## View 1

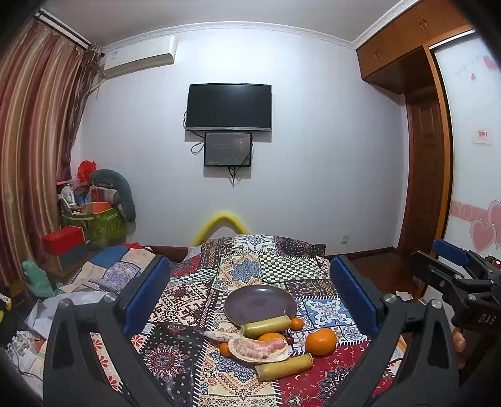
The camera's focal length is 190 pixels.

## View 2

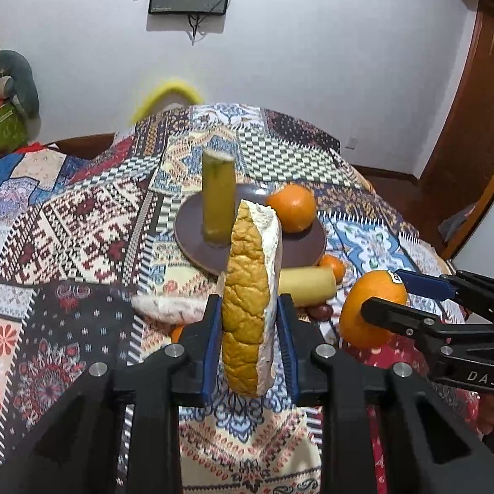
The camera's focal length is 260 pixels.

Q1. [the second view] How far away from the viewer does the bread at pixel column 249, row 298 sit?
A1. Roughly 0.105 metres from the viewpoint.

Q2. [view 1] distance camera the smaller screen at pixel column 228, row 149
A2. About 1.540 metres.

